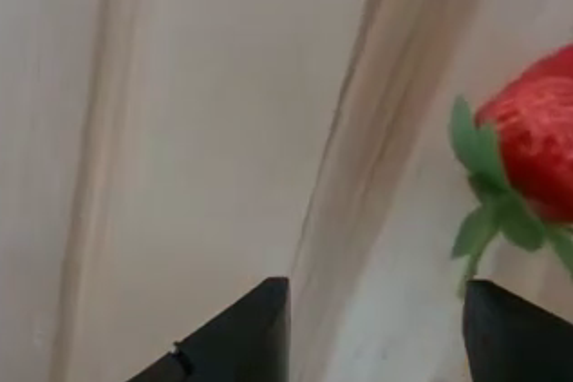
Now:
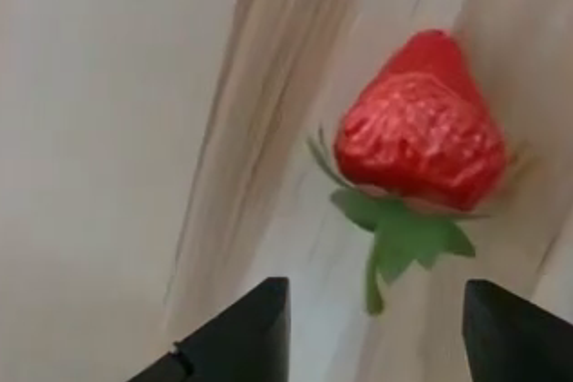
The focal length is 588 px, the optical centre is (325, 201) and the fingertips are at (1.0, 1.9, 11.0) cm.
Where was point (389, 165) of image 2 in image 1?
[531, 157]
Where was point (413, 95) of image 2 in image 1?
[564, 99]
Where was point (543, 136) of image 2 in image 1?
out of view
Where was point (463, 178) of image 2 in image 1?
out of view
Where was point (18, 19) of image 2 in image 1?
[165, 17]
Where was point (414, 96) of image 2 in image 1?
[566, 101]
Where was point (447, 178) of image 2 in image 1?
out of view
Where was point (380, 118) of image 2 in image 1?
[530, 113]
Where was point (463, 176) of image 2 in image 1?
out of view
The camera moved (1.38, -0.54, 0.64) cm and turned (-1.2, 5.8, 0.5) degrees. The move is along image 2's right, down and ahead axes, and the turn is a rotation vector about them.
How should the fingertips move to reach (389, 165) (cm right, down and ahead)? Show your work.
In image 1: (531, 157)
Lens distortion: small
Corrected for the turn = (531, 157) rotated by (1.2, -5.8, -0.5) degrees = (466, 145)
Parallax in x = 466 - 389 = 77 px
Pixels from centre = 466 - 325 = 141 px
Depth = (focal length · move right - pixels from centre · move ahead) / parallax = (588 · 1.38 - 141 · 0.64) / 77 = (811.44 - 90.24) / 77 = 721.2 / 77 = 9.4 cm
Right of the camera = (x - centre x) · depth / focal length = (389 - 325) · 9.4 / 588 = 1.0 cm
Down from the camera = (y - centre y) · depth / focal length = (165 - 201) · 9.4 / 588 = -0.6 cm
Offset = (right, down, depth) - fingertips = (1.0, -0.6, 9.4) - (1.0, 1.9, 11.0) = (0.0, -2.5, -1.6) cm
Between the fingers? no
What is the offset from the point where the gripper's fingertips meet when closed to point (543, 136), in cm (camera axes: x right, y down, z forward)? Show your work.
In image 1: out of view, so can't triangulate
Estimated depth ≈ 13.2 cm
Right of the camera = (x - centre x) · depth / focal length = (543 - 325) · 13.2 / 588 = 4.9 cm
Down from the camera = (y - centre y) · depth / focal length = (136 - 201) · 13.2 / 588 = -1.5 cm
Offset = (right, down, depth) - fingertips = (4.9, -1.5, 13.2) - (1.0, 1.9, 11.0) = (3.9, -3.4, 2.2) cm
Between the fingers? no
